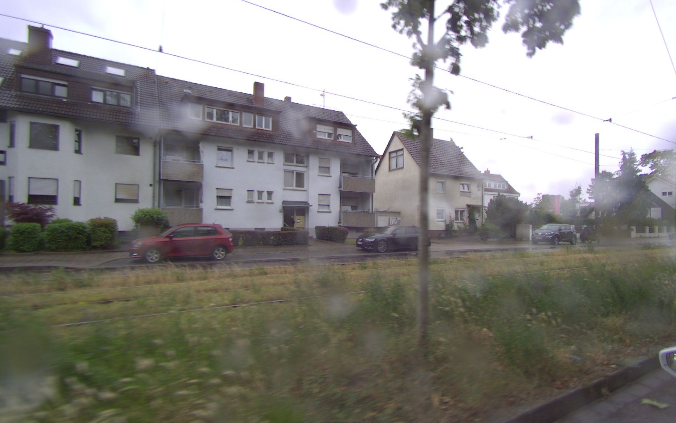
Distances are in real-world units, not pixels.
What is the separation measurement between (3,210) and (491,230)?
32132 millimetres

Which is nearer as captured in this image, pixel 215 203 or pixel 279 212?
pixel 215 203

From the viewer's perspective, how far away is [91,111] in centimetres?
1912

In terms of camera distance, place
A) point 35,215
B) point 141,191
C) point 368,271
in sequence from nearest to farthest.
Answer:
point 368,271 → point 35,215 → point 141,191

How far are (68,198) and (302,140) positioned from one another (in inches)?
579

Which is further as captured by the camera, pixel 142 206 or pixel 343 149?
pixel 343 149

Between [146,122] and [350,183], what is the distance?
14.7 metres

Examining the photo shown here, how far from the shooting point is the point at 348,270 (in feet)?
32.6

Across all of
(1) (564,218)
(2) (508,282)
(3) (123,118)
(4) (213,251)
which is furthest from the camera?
(1) (564,218)

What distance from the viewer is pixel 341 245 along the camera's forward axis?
19699mm

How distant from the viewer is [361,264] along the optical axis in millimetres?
11791

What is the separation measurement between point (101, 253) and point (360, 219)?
1835 centimetres

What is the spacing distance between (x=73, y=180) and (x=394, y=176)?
27.1 meters

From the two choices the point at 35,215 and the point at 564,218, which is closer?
the point at 35,215

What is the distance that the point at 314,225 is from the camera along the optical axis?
25.7 m

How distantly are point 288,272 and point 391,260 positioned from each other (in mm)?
4573

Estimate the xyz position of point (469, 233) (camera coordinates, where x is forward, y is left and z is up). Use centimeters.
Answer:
(3296, -1221, -177)

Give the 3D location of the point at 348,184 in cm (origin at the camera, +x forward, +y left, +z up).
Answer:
(2797, -64, 225)

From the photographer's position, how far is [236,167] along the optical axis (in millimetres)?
23931

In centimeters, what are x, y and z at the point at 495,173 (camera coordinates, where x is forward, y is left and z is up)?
(7558, -3384, 848)

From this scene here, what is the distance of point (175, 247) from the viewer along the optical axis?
1381 cm

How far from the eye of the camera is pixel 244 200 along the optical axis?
24.2 metres

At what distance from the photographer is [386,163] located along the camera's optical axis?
38129mm
